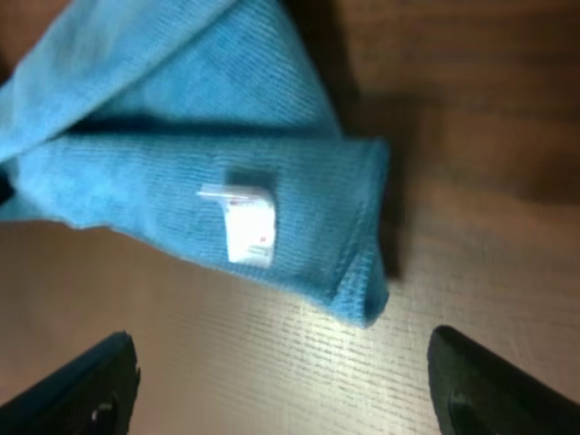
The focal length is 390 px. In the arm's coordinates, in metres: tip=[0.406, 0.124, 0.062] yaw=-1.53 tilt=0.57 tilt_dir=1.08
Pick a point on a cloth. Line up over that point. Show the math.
Cloth: at (161, 100)
Going straight down, the gripper lands at: (319, 318)
Offset right in the picture ≈ -0.071 m
Offset up in the picture ≈ 0.070 m
Picture right, in the arm's axes = (cos(yaw), sin(yaw)) = (cos(-1.53), sin(-1.53)) = (0.041, -0.999)
Picture up, in the arm's axes = (-sin(yaw), cos(yaw)) = (0.999, 0.041)
Move = offset right × picture right + offset up × picture up = -0.071 × (0.041, -0.999) + 0.070 × (0.999, 0.041) = (0.067, 0.074) m
Target = tip + move = (0.406, 0.124) + (0.067, 0.074) = (0.473, 0.198) m
Distance to move = √(0.067² + 0.074²) = 0.100 m
Already lined up (within 0.02 m)? 0.100 ≥ 0.02, so no
